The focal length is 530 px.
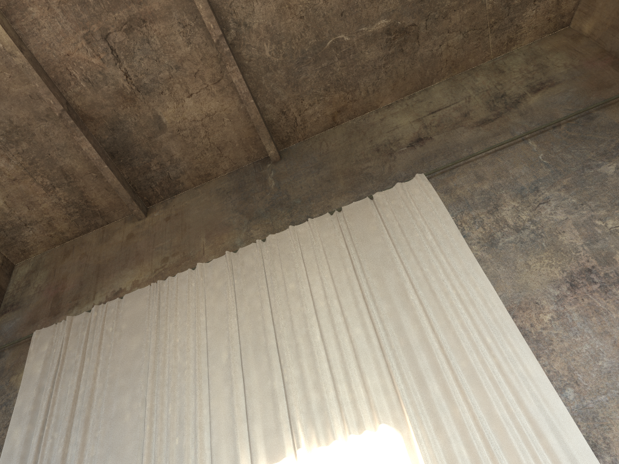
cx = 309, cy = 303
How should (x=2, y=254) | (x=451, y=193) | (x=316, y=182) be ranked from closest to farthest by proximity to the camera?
(x=451, y=193), (x=316, y=182), (x=2, y=254)

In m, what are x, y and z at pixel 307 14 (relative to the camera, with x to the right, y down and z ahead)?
(-0.04, -5.23, 9.58)

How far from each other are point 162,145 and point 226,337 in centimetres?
497

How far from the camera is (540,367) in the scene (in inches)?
238

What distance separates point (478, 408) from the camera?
6003mm

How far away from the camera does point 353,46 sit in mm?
10119

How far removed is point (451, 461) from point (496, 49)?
8.67 meters

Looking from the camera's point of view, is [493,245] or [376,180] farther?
[376,180]

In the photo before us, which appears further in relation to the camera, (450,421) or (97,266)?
(97,266)

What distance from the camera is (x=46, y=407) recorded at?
27.7ft

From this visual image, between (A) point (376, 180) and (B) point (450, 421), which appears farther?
(A) point (376, 180)

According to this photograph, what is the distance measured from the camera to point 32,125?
1015 cm

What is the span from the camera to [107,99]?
10.0m

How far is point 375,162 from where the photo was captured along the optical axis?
32.5 ft

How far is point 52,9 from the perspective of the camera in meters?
8.87

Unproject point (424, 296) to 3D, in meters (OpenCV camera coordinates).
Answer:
(1.58, -0.10, 7.28)

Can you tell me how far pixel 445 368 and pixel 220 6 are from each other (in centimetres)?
733

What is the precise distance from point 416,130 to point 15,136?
7.69 m

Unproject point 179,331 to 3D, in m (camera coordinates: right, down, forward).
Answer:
(-2.10, 0.46, 8.58)

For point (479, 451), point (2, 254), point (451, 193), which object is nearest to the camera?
point (479, 451)

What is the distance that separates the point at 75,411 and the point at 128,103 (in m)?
5.83

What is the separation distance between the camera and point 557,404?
570 centimetres

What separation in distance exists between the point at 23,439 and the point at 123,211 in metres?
5.49
